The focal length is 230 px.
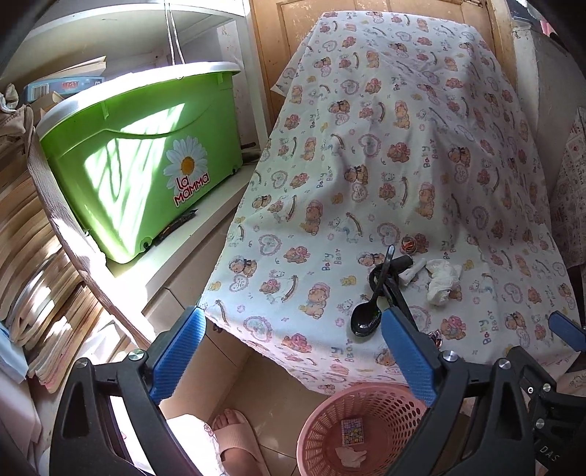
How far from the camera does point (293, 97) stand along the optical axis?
1.193 ft

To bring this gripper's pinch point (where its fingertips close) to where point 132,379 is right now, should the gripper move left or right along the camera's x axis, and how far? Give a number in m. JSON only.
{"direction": "left", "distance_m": 0.052}

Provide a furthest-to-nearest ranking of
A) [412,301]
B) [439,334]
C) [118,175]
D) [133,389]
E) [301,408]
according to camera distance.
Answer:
[301,408] > [118,175] > [412,301] > [439,334] > [133,389]

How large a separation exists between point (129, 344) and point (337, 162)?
1.319 ft

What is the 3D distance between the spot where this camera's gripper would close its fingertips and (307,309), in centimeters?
10.8

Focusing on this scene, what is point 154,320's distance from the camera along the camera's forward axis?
28.1cm

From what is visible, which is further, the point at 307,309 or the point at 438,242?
the point at 438,242

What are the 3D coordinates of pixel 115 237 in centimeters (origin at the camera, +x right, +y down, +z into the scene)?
(-26.3, -1.0, 26.1)

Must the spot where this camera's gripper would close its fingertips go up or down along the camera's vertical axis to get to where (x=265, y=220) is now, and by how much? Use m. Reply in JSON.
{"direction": "up", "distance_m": 0.070}

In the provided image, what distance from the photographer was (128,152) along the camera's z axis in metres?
0.239

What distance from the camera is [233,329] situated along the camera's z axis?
241 mm

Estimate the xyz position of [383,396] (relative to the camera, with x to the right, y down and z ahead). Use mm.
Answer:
(176, 291, 333)

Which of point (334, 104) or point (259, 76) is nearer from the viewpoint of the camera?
point (334, 104)

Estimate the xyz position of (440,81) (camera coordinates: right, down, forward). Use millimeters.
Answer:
(259, -283, 248)

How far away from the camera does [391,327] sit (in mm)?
96

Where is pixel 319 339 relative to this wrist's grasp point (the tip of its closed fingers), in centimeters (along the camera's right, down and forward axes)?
(2.7, 5.7, 7.1)

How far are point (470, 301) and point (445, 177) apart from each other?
0.542 feet

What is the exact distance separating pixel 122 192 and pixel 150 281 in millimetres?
136

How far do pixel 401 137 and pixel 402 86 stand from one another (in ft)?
0.290

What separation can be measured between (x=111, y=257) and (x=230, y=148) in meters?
0.346

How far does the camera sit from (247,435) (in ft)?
1.283

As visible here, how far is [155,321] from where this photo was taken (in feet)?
0.934

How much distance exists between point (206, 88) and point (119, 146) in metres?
0.210

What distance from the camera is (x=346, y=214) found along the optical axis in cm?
31.3

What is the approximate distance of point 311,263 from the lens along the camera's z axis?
0.283m

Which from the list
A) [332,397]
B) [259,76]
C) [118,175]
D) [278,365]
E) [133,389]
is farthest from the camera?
[278,365]

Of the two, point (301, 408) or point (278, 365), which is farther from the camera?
point (278, 365)
